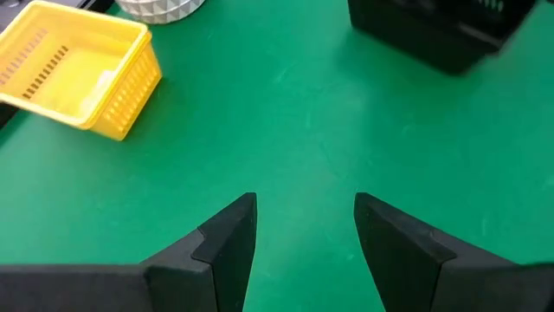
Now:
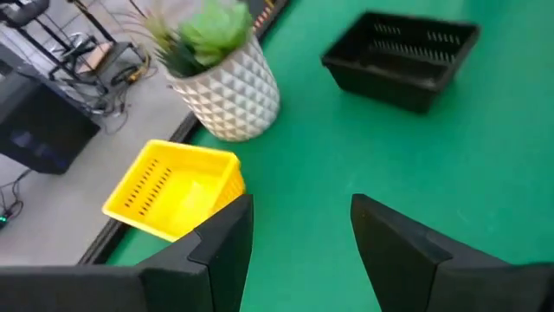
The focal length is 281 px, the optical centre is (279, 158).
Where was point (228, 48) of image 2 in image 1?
out of view
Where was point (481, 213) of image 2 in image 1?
[398, 114]
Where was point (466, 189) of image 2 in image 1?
[389, 91]
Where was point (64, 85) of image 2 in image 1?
out of view
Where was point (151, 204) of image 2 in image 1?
[40, 86]
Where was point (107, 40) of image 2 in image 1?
out of view
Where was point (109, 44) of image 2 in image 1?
out of view
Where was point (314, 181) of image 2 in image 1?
[240, 74]
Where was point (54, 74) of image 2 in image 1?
out of view
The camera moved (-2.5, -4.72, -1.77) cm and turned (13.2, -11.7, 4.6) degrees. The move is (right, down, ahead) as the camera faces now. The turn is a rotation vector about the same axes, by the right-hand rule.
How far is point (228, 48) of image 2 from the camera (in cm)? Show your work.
Match in image 1: out of view, so can't triangulate
Depth by eye ≈ 32.8 cm
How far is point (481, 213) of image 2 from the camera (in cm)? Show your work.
Match in image 1: (398, 114)
Lens distortion: small
With the camera's turn undone = (398, 114) rotated by (-13.2, 11.7, -4.6) degrees = (469, 165)
Parallax in y = 165 − 213 = -48 px
Pixels from centre = 165 − 158 = 7 px
Depth = (focal length × move down − pixels from centre × move ahead) ÷ parallax = (281 × (-4.72) − 7 × (-1.77)) ÷ (-48) = (-1326.32 − (-12.39)) ÷ (-48) = -1313.93 ÷ (-48) = 27.4 cm
